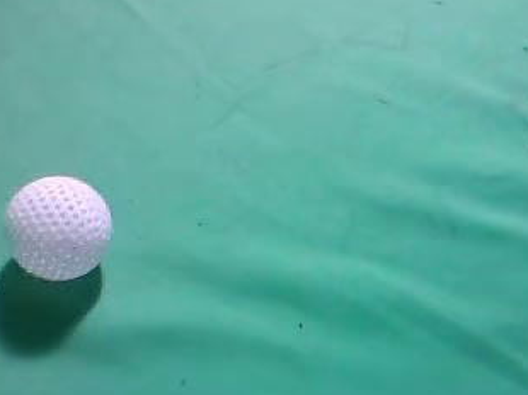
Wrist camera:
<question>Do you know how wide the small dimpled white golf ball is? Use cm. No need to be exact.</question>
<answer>4 centimeters</answer>
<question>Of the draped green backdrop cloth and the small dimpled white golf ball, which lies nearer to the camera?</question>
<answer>the small dimpled white golf ball</answer>
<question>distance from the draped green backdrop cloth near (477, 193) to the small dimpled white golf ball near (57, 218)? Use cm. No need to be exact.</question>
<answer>19 centimeters</answer>
